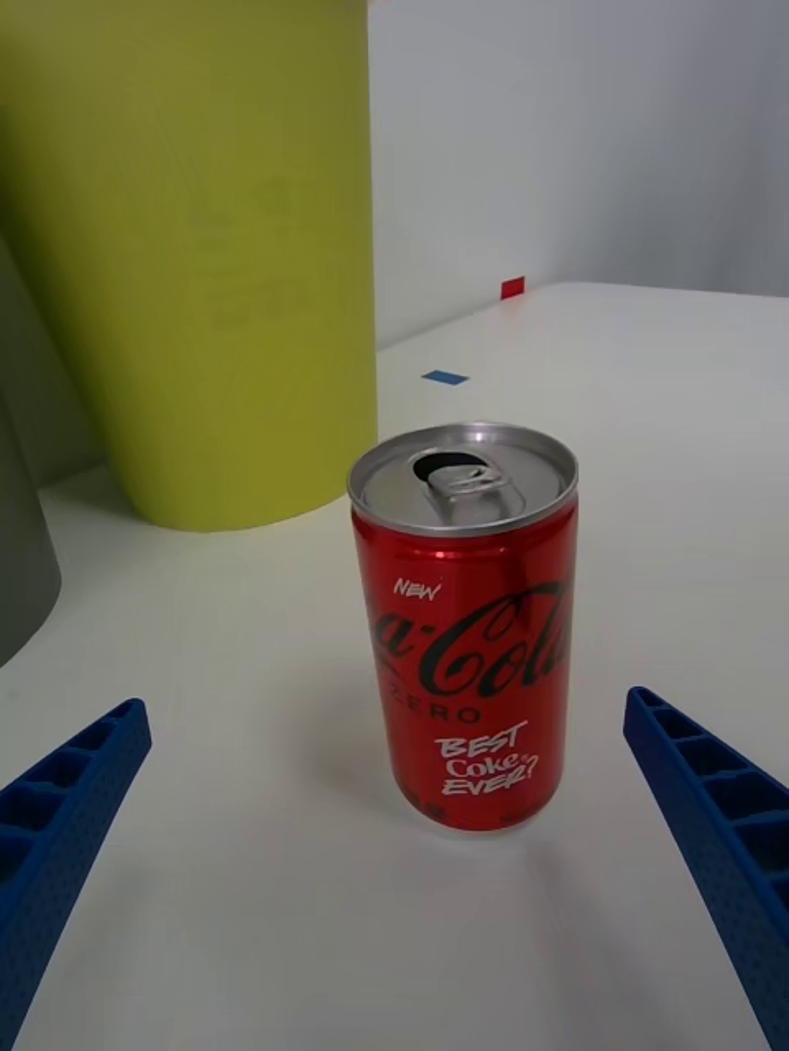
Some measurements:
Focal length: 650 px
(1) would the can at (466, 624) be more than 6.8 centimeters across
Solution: nope
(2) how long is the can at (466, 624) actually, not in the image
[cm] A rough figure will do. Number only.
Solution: 11
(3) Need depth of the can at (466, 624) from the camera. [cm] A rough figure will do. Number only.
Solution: 14
